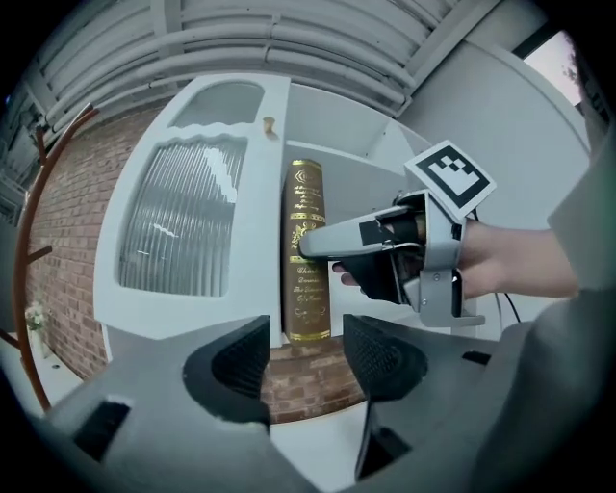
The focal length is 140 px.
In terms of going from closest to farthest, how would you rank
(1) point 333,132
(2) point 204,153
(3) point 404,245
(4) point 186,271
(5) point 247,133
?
(3) point 404,245, (4) point 186,271, (2) point 204,153, (5) point 247,133, (1) point 333,132

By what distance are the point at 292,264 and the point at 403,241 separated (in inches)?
4.22

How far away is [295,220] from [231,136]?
0.628 feet

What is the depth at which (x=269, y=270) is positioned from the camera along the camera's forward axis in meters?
0.161

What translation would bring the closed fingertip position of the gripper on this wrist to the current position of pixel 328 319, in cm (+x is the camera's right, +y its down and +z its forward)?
(1.4, 2.7, 3.9)

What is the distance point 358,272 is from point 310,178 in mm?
129

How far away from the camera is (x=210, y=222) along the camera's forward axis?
0.159m

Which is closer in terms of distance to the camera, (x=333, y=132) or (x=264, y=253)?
(x=264, y=253)

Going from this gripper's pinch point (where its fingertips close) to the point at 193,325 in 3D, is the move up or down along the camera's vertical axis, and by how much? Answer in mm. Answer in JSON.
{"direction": "down", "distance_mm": 36}

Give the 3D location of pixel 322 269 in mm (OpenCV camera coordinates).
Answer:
(15, 25, 152)

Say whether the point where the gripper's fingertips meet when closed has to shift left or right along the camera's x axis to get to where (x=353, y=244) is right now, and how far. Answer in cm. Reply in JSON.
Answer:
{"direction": "right", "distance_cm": 3.0}

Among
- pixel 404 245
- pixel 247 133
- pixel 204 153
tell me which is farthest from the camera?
pixel 247 133

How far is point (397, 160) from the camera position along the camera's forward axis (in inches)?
16.22

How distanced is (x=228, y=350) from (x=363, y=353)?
0.234 feet

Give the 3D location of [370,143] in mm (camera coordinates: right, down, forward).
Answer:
(267, -442, 526)

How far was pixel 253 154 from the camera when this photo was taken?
0.624 feet

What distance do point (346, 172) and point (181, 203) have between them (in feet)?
1.071

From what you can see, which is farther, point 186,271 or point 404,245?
point 186,271

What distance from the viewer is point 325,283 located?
0.152 metres

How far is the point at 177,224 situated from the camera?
0.488 ft

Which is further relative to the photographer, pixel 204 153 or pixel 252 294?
pixel 204 153

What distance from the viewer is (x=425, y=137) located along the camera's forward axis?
77.0 cm

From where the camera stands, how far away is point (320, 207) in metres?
0.166

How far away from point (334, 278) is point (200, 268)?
376 millimetres

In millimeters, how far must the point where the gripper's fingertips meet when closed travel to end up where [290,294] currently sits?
47

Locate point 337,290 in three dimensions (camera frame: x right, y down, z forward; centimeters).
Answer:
(9.1, 14.0, 44.1)

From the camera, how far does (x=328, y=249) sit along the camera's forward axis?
0.429 feet
